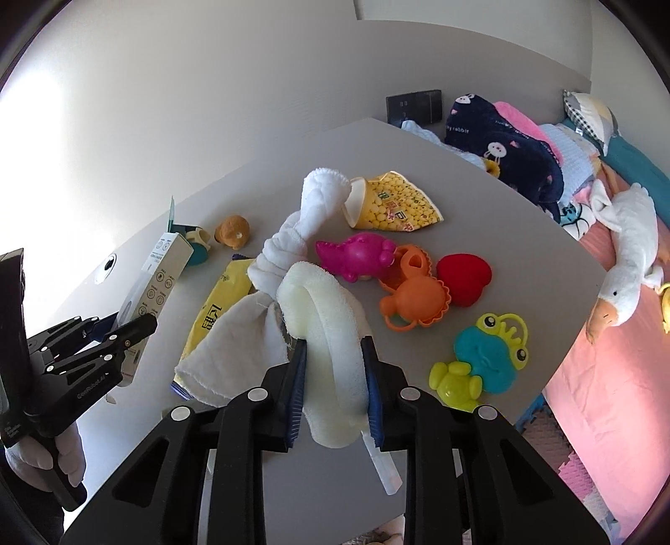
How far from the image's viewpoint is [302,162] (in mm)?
362

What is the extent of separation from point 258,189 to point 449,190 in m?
0.256

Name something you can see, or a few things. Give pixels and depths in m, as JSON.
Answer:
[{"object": "white sponge brush", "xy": [331, 327], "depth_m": 0.111}]

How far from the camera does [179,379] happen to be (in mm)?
143

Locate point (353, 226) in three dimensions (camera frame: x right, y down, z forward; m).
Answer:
(0.018, -0.056, 0.252)

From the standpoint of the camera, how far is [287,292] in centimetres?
12.8

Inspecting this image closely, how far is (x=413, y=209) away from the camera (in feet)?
0.799

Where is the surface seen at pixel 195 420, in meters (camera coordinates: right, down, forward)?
(-0.043, 0.043, 0.063)

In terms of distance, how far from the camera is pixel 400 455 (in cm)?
13.9

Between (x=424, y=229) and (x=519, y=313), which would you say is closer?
(x=519, y=313)

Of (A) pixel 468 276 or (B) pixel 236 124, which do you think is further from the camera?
(B) pixel 236 124

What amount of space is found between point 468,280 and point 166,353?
0.930 ft

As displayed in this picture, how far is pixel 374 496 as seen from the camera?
12.5cm

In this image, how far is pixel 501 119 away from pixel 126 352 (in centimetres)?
70.5

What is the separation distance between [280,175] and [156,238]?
21.7cm

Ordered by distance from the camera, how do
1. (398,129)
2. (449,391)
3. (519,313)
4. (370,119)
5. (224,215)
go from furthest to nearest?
1. (370,119)
2. (398,129)
3. (224,215)
4. (519,313)
5. (449,391)

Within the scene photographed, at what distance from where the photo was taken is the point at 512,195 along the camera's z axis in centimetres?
25.8

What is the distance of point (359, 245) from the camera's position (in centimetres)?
19.1
